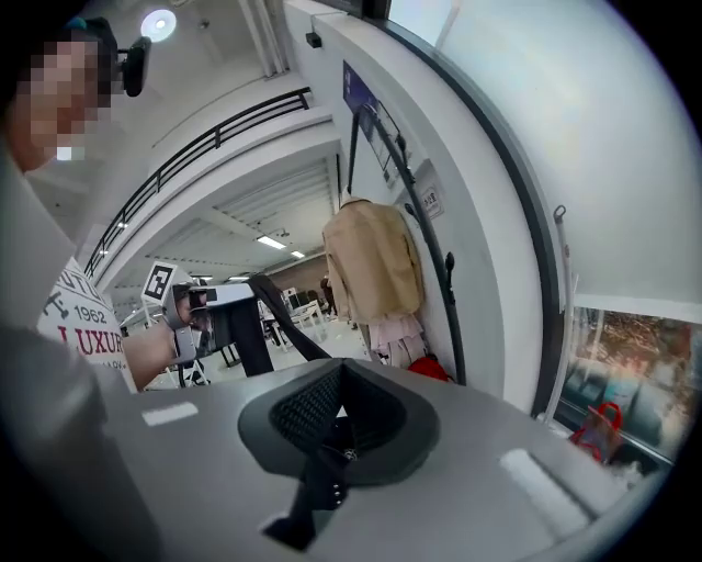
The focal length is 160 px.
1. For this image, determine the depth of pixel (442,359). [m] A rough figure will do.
Roughly 0.95 meters.
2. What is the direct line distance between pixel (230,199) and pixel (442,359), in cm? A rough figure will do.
Close to 316 centimeters.
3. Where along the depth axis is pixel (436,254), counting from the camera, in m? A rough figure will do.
Somewhere near 0.34 meters.
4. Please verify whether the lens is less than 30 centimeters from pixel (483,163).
No.
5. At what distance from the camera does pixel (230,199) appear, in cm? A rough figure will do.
It's 204 centimeters away.
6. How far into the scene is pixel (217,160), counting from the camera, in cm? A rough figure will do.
I'd say 131 centimeters.
